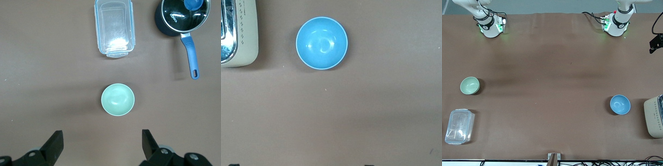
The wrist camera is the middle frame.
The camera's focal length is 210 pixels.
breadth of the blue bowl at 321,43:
5.5 inches
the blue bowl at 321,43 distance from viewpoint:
22.8 inches
